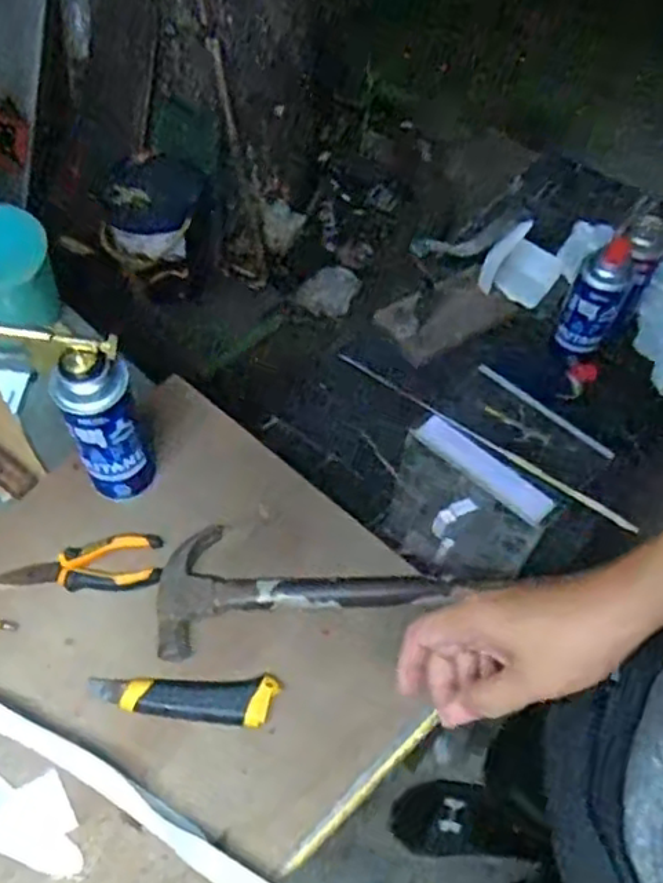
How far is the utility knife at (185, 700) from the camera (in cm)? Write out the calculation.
Edges: (91, 692), (282, 687)
Physical span across the line of sight: about 16.3 cm
Span in pixels = sqrt((282 - 91)^2 + (692 - 687)^2) = 191 px
Focal length: about 790 px
Depth = focal length * physical span / span in pixels = 790 * 16.3 / 191 = 67.4 cm
